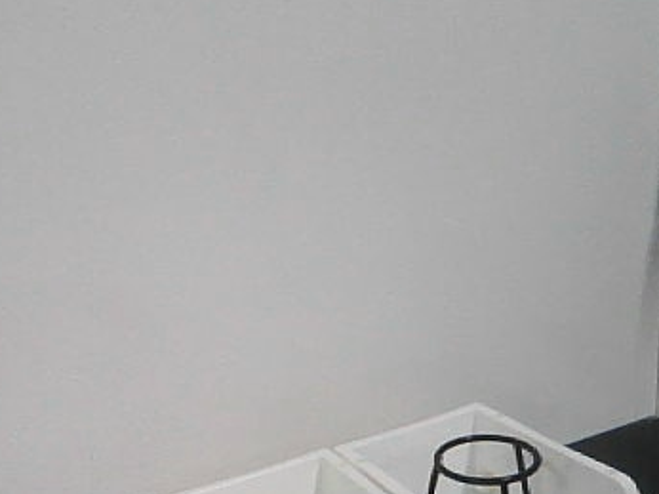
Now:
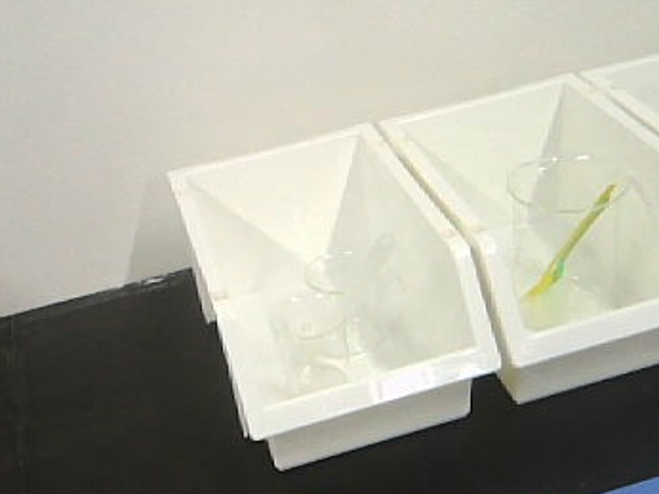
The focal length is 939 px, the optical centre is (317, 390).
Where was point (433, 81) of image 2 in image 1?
[205, 458]
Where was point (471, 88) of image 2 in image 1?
[241, 463]
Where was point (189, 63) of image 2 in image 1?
out of view
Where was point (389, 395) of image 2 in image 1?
out of view
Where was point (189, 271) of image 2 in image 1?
out of view
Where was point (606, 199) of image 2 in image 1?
out of view
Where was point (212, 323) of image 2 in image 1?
out of view
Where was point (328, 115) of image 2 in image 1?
out of view
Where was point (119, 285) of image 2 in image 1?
out of view
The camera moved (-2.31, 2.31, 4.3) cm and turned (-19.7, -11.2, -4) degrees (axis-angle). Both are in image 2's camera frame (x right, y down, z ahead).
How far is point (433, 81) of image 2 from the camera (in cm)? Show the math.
Match in image 1: (205, 458)
Lens distortion: small
Without the rotation = (205, 458) rotated by (19.7, 11.2, 4) degrees = (397, 126)
Parallax in y = 126 - 81 = 45 px
Pixels from centre = 126 - 390 = -264 px
Depth = (focal length * move down - pixels from centre * move ahead) / parallax = (939 * 2.31 - (-264) * 4.3) / 45 = (2169.09 - (-1135.2)) / 45 = 3304.29 / 45 = 73.4 cm
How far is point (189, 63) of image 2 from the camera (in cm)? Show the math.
Match in image 1: out of view, so can't triangulate
Depth by eye ~ 68.3 cm
